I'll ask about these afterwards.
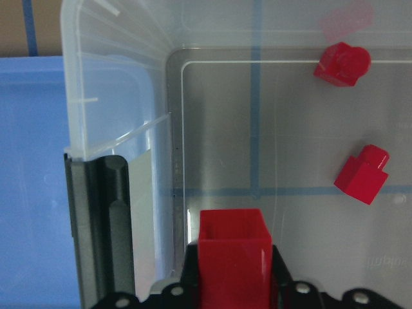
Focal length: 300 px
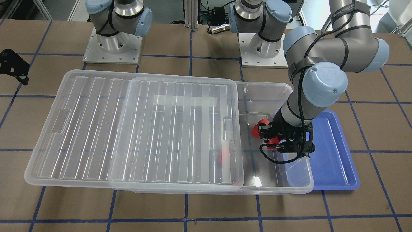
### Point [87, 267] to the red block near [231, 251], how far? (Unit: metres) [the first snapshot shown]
They're about 0.100 m apart.

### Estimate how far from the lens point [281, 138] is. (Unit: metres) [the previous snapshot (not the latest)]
Depth: 0.327 m.

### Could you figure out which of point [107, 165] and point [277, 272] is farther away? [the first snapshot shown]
My answer is point [107, 165].

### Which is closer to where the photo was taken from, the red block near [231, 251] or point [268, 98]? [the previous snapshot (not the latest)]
Going with the red block near [231, 251].

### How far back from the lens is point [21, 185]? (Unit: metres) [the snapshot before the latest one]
Around 0.353 m.

